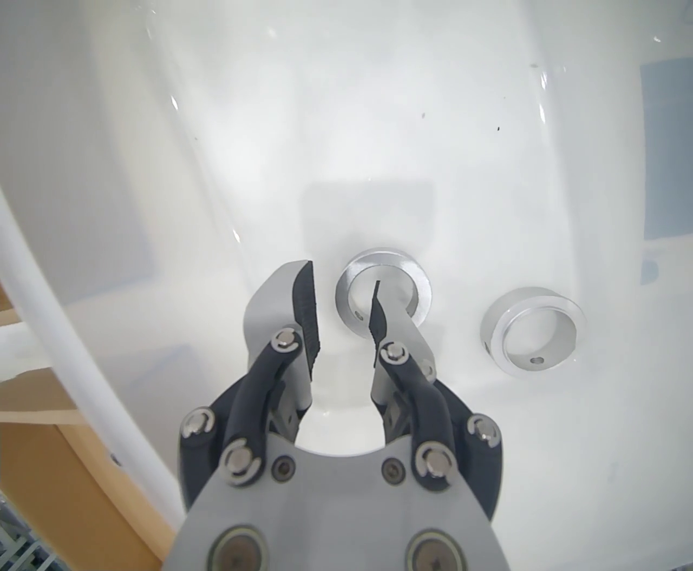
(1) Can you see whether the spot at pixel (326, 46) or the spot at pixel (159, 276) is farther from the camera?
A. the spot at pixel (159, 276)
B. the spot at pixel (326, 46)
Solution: A
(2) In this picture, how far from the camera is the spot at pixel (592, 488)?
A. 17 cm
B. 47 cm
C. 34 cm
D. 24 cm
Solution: A
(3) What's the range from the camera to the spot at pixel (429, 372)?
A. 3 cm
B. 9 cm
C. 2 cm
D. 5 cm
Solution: B
